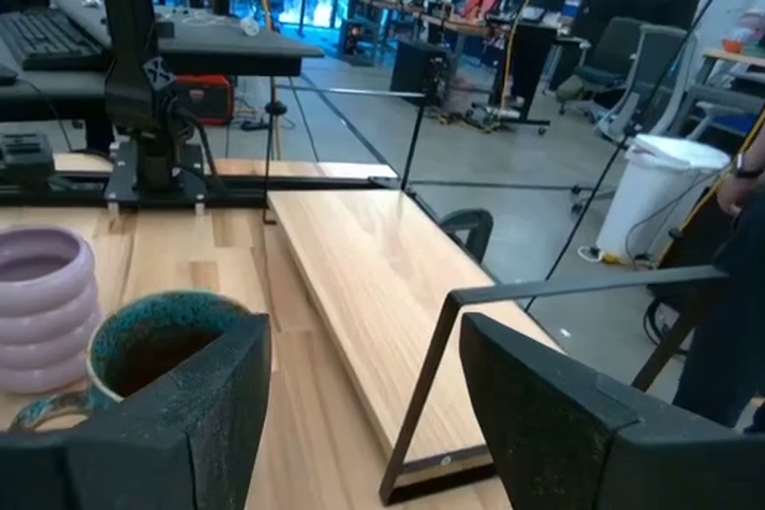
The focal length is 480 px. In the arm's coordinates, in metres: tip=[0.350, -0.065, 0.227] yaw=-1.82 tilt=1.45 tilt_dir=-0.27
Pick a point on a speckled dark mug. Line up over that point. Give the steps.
Speckled dark mug: pixel (161, 329)
Spot straight below the gripper: below the image
Error right in the image ~ -0.099 m
Error up in the image ~ 0.162 m
Image right, in the arm's axes = (cos(yaw), sin(yaw)) = (cos(-1.82), sin(-1.82)) = (-0.247, -0.969)
Image up, in the arm's axes = (-sin(yaw), cos(yaw)) = (0.969, -0.247)
Move = error right * image right + error up * image up = -0.099 * (-0.247, -0.969) + 0.162 * (0.969, -0.247) = (0.181, 0.056) m
Goal = tip + move = (0.350, -0.065) + (0.181, 0.056) = (0.531, -0.009) m
Length of the move = sqrt(0.181**2 + 0.056**2) = 0.189 m
Lined up before moving (within 0.02 m)? 0.189 >= 0.02, so no
